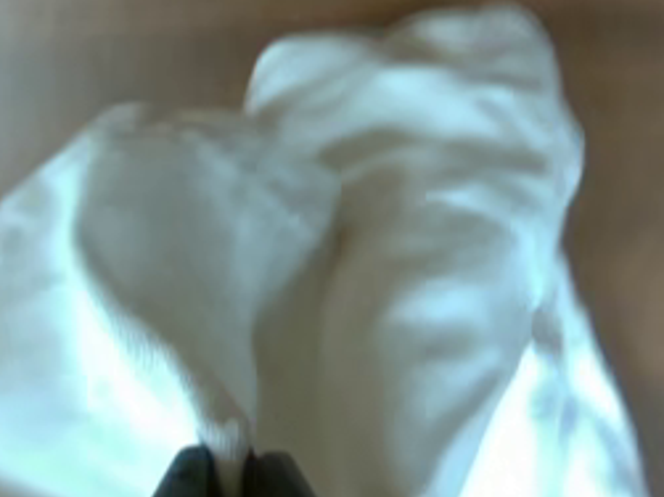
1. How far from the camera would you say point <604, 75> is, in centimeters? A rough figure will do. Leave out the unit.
24
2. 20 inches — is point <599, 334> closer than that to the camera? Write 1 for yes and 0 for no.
1
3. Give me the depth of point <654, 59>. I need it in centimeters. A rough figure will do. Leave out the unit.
24
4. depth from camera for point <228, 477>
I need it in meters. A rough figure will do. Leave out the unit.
0.09
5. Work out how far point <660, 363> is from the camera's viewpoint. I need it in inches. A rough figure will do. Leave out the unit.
11
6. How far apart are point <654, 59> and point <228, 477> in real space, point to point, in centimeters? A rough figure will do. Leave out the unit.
19
